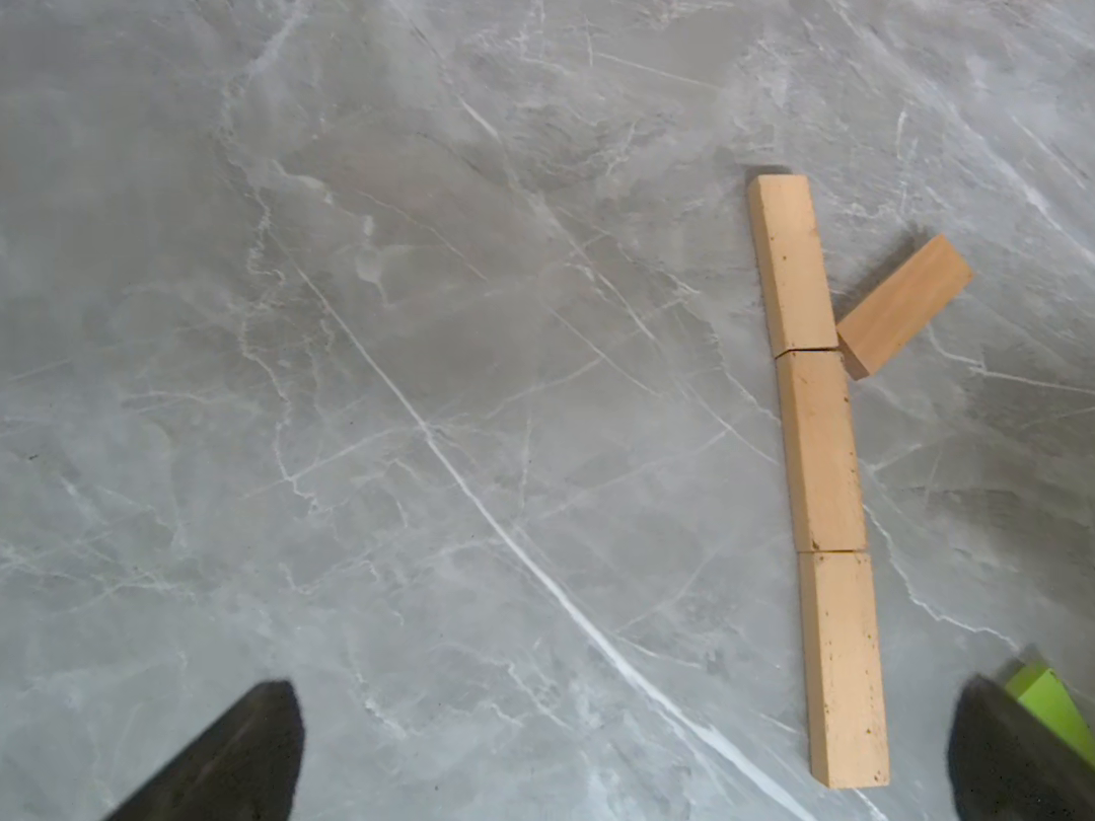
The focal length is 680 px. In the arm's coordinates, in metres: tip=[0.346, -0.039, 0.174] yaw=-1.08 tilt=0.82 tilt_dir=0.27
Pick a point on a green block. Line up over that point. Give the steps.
Green block: at (1046, 690)
Going straight down, the gripper lands at: (521, 641)
Gap right in the picture ≈ 0.213 m
Gap up in the picture ≈ -0.022 m
Picture right, in the arm's axes = (cos(yaw), sin(yaw)) = (cos(-1.08), sin(-1.08)) = (0.471, -0.882)
Picture up, in the arm's axes = (-sin(yaw), cos(yaw)) = (0.882, 0.471)
Move = gap right * picture right + gap up * picture up = 0.213 * (0.471, -0.882) + (-0.022) * (0.882, 0.471) = (0.081, -0.198) m
New position = tip + move = (0.346, -0.039) + (0.081, -0.198) = (0.427, -0.237) m
Distance to move = sqrt(0.081^2 + (-0.198)^2) = 0.214 m
Lined up before moving (within 0.02 m)? 0.214 >= 0.02, so no
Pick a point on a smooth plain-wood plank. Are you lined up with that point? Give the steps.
Smooth plain-wood plank: at (817, 412)
Going straight down, the gripper lands at: (521, 641)
Gap right in the picture ≈ 0.115 m
Gap up in the picture ≈ 0.079 m
Picture right, in the arm's axes = (cos(yaw), sin(yaw)) = (cos(-1.08), sin(-1.08)) = (0.471, -0.882)
Picture up, in the arm's axes = (-sin(yaw), cos(yaw)) = (0.882, 0.471)
Move = gap right * picture right + gap up * picture up = 0.115 * (0.471, -0.882) + 0.079 * (0.882, 0.471) = (0.124, -0.064) m
New position = tip + move = (0.346, -0.039) + (0.124, -0.064) = (0.470, -0.103) m
Distance to move = sqrt(0.124^2 + (-0.064)^2) = 0.140 m
Lined up (within 0.02 m)? 0.140 >= 0.02, so no
